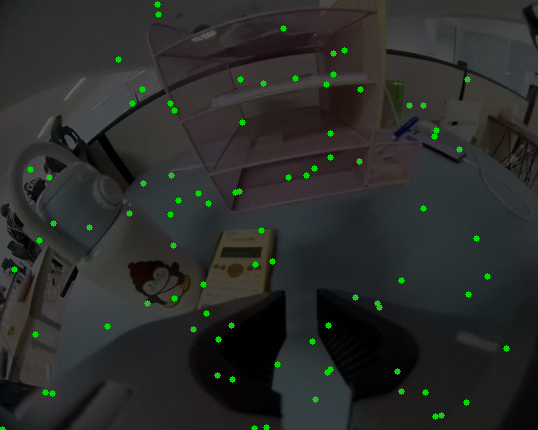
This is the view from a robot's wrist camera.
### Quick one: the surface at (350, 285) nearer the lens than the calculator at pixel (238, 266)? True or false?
True

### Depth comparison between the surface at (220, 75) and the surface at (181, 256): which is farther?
The surface at (220, 75)

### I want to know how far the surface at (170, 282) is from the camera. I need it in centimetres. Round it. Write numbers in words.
Fifteen centimetres

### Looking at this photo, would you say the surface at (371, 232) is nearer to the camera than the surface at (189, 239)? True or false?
True

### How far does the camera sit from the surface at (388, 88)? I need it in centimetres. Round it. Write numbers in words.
Thirty centimetres

